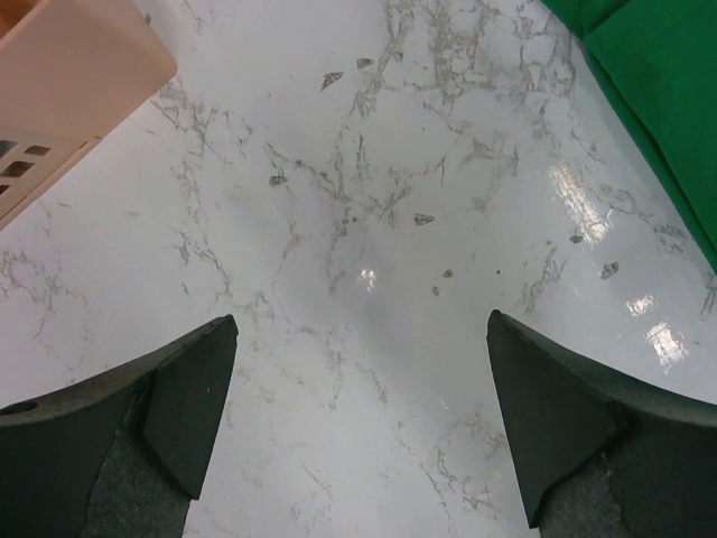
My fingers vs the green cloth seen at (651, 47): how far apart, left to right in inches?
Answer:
right by 5.2
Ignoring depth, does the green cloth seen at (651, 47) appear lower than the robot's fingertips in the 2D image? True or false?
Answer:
False
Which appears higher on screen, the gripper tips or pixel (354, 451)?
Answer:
The gripper tips
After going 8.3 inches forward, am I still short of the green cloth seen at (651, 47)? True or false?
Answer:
False
